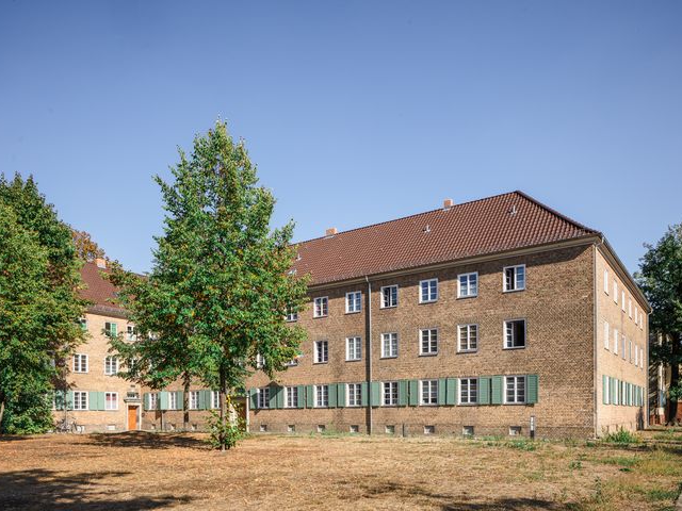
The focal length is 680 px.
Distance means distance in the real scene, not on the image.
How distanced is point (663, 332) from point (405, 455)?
41366mm

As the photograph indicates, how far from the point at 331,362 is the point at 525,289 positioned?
1353 centimetres

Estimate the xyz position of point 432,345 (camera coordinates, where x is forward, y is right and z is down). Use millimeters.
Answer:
(36477, 4873, 4816)

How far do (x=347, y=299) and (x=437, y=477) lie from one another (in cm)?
2494

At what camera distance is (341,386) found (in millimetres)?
40444

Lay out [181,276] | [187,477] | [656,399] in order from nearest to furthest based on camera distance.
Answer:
[187,477] < [181,276] < [656,399]

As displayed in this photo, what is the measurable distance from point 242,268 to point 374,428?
1777 cm

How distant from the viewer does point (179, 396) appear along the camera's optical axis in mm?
51235

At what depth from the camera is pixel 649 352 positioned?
56.2 meters

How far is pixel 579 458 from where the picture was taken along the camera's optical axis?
21363 millimetres

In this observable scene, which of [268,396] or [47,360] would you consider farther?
[268,396]

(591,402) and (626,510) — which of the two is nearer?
(626,510)

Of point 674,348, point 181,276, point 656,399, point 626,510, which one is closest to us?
point 626,510

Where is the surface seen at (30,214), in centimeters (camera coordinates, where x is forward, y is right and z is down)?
(4016, -1808, -239)

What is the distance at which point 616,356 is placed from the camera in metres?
36.9

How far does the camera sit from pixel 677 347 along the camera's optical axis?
54285 millimetres

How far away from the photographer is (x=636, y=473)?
16.8m

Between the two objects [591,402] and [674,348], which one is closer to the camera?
[591,402]

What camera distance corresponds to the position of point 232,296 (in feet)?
79.2

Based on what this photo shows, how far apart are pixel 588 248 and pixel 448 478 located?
724 inches

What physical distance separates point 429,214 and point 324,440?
1621 centimetres

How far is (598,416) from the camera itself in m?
30.4

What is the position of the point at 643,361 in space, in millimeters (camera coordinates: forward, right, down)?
(50183, 22352, 7847)
